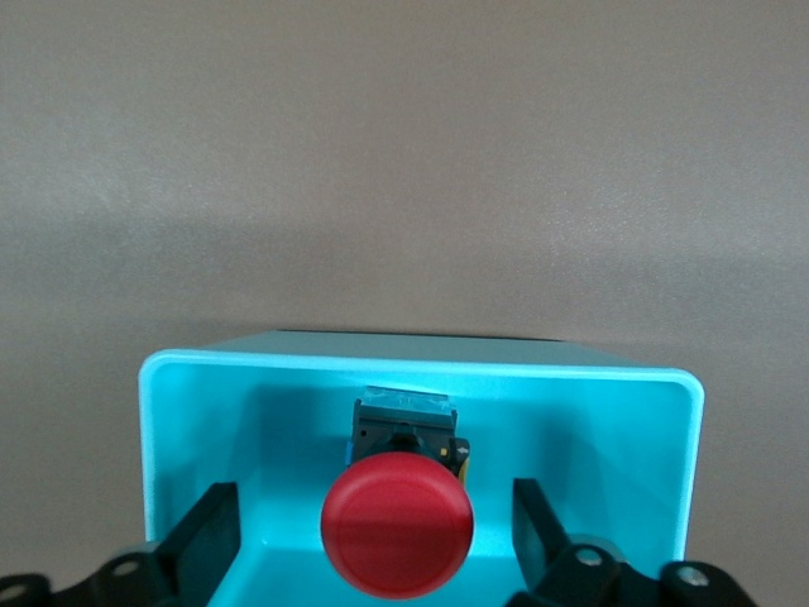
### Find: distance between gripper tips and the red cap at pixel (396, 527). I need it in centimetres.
approx. 5cm

